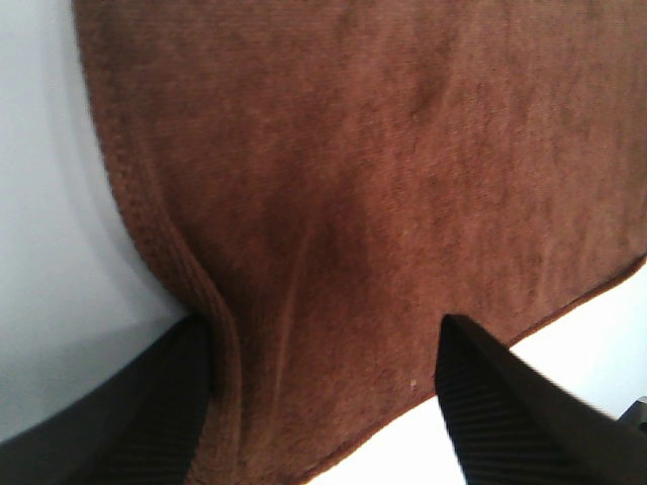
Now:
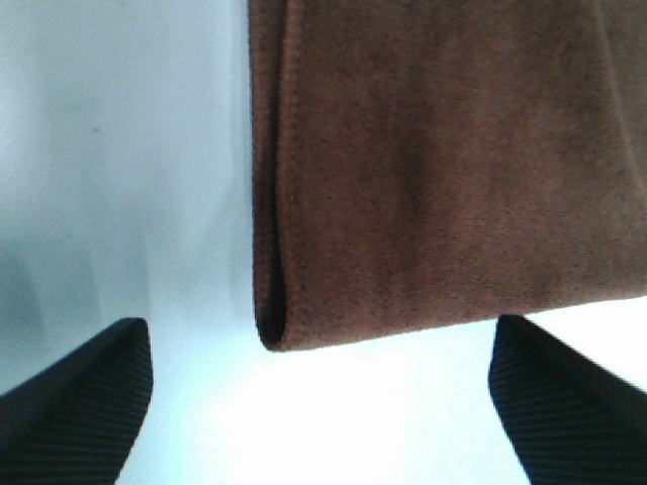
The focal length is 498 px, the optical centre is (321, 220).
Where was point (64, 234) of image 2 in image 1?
out of view
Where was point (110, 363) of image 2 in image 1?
on the gripper
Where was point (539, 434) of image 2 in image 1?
on the gripper
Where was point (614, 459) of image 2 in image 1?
on the gripper
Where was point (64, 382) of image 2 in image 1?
on the gripper
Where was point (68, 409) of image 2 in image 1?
on the gripper
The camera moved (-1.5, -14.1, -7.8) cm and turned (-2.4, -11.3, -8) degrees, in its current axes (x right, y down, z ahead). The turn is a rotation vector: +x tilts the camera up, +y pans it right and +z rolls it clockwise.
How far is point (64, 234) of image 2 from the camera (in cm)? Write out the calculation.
Match in image 1: out of view, so can't triangulate
Depth ≈ 12.8 cm
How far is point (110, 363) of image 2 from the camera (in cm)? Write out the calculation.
Match in image 1: it moves with the camera, so can't triangulate
Depth ≈ 9.7 cm
